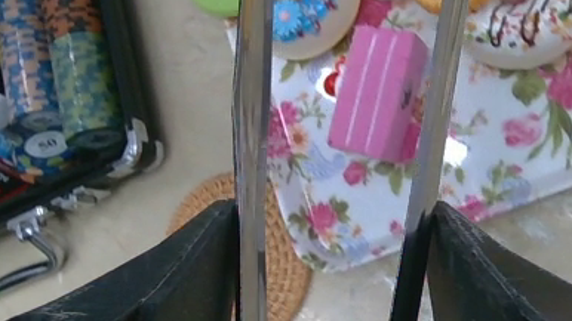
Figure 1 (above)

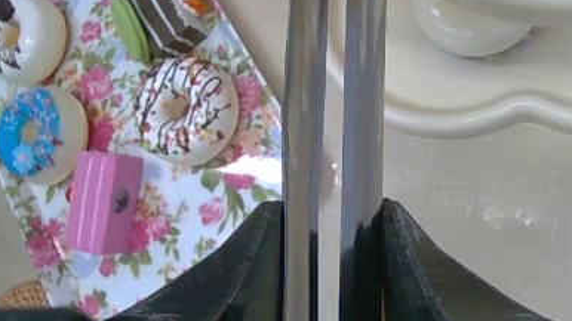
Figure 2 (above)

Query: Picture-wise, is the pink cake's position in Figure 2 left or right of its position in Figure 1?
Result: Left.
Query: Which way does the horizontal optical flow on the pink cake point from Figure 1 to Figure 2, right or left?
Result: Left.
